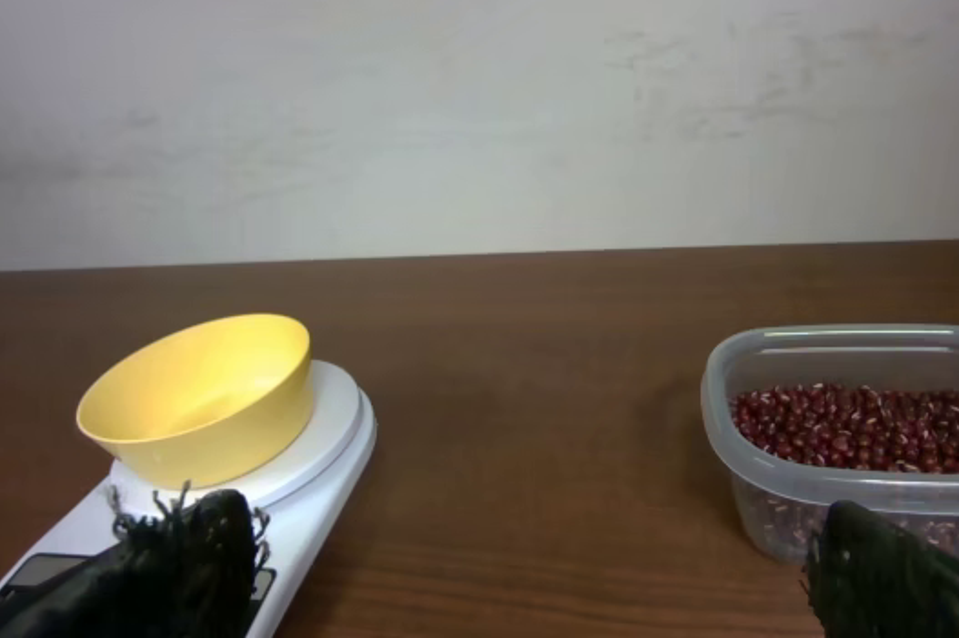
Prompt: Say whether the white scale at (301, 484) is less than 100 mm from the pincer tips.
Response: No.

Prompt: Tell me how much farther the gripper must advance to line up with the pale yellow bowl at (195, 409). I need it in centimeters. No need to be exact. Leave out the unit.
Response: 23

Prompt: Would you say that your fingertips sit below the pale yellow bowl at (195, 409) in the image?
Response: Yes.

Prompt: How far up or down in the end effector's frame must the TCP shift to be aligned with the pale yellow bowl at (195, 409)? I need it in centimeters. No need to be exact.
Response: down: 14

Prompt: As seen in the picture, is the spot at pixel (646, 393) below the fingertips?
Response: No.

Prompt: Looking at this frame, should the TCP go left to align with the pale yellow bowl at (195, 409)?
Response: Yes.

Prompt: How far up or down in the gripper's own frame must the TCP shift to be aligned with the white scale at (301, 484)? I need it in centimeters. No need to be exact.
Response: down: 15

